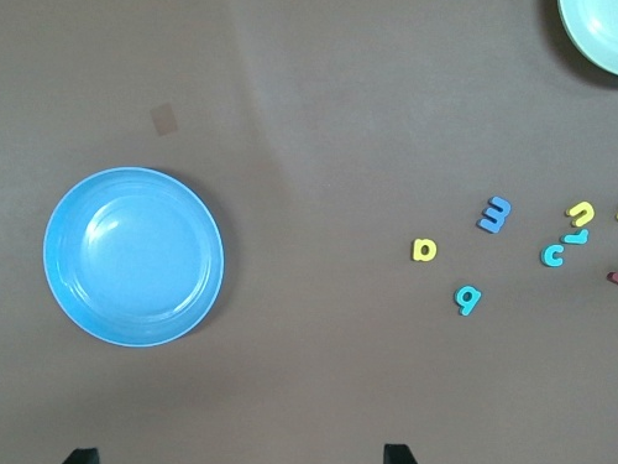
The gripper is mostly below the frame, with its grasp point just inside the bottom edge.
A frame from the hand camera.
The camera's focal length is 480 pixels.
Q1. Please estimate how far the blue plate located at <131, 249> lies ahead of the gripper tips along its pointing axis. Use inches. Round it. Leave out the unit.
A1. 15

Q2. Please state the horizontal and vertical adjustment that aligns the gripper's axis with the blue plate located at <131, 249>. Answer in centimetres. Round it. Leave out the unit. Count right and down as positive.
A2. -15, -6

